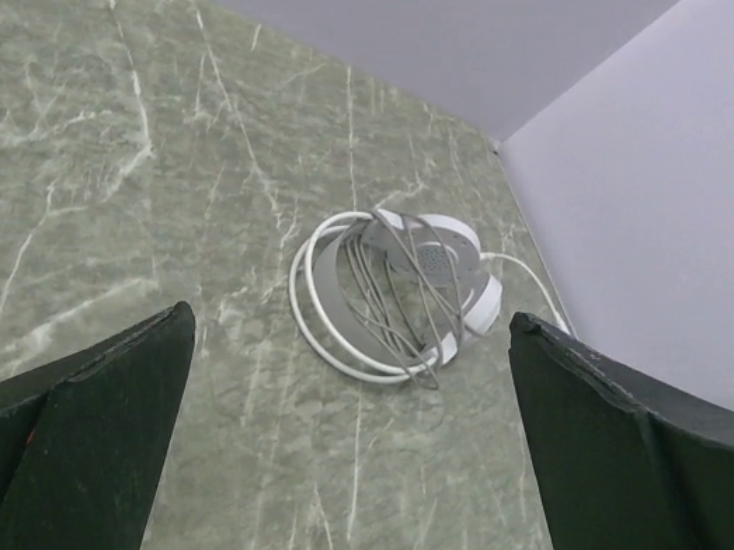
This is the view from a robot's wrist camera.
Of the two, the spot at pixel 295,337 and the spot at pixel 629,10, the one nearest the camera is the spot at pixel 295,337.
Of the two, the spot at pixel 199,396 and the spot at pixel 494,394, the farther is the spot at pixel 494,394.
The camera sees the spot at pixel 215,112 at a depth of 559 mm.
